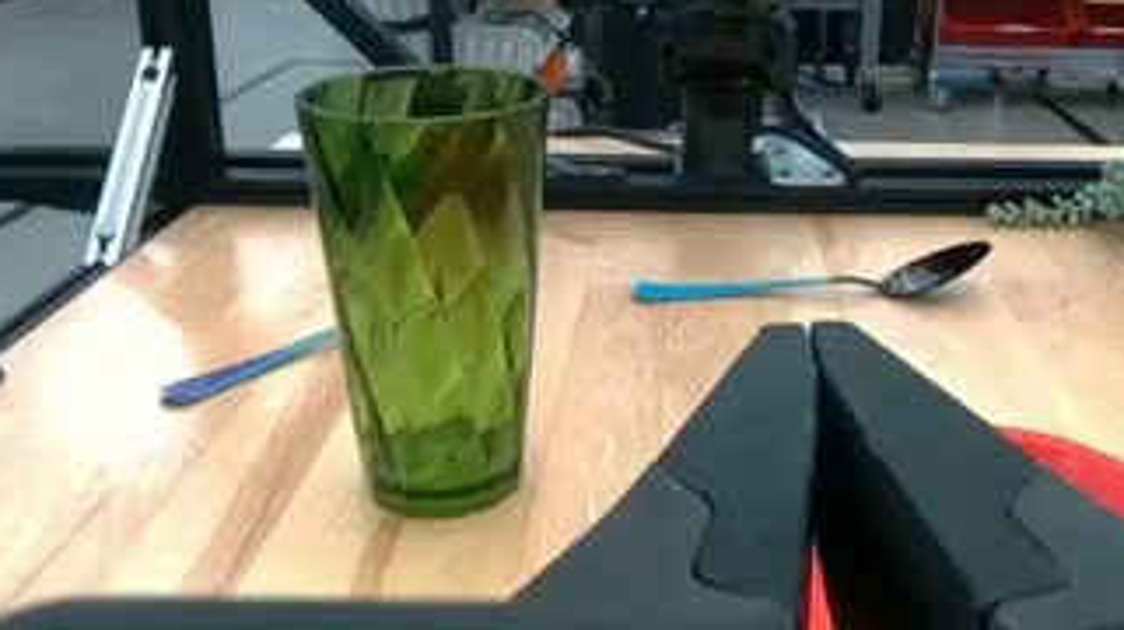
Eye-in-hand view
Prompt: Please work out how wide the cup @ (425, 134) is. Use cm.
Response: ~6.9 cm.

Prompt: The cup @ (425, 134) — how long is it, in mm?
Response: ~167 mm.

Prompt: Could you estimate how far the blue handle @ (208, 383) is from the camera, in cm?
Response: ~51.2 cm.

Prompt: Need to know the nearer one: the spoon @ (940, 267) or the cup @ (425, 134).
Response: The cup.

